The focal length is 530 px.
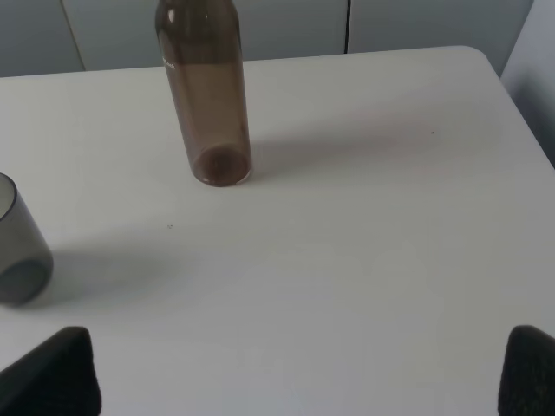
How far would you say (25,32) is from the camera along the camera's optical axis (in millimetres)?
732

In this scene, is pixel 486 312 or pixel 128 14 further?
pixel 128 14

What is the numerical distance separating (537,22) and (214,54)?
1.803ft

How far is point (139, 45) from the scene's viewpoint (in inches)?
29.69

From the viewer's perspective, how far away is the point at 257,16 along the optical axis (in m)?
0.738

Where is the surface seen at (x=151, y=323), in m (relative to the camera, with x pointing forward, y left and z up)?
(0.418, 0.101, -0.090)

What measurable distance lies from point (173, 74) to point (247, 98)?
19.8cm

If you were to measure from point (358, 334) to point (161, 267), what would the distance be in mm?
174

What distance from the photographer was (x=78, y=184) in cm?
52.1

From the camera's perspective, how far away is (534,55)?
2.474 feet

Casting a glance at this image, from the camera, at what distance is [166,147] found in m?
0.555

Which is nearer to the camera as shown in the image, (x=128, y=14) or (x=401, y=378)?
(x=401, y=378)

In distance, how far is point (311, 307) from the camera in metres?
0.426

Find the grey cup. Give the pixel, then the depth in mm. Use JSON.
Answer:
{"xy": [19, 245], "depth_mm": 388}

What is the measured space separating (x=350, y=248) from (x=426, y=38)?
0.458 m

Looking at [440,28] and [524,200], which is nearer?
[524,200]

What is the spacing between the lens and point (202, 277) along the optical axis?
446 millimetres

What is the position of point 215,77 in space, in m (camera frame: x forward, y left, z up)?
(0.422, 0.051, 0.105)
